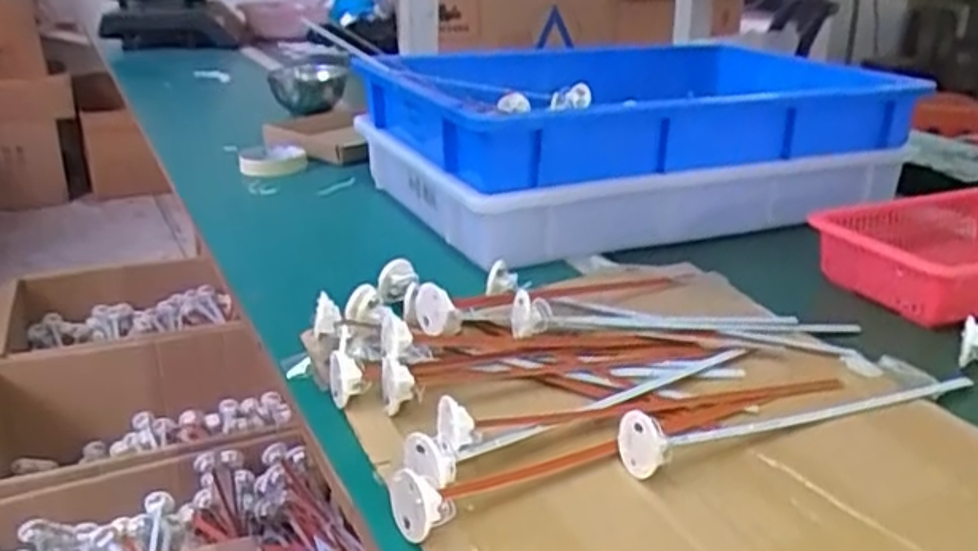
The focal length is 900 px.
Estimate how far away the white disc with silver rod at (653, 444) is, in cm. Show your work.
Opposite edges: (627, 471), (963, 376)
Actual span ~ 22.9 cm
Span in pixels = sqrt((963 - 627)**2 + (471 - 376)**2) = 349 px
Distance = focal length * actual span / span in pixels = 900 * 22.9 / 349 = 59.1 cm
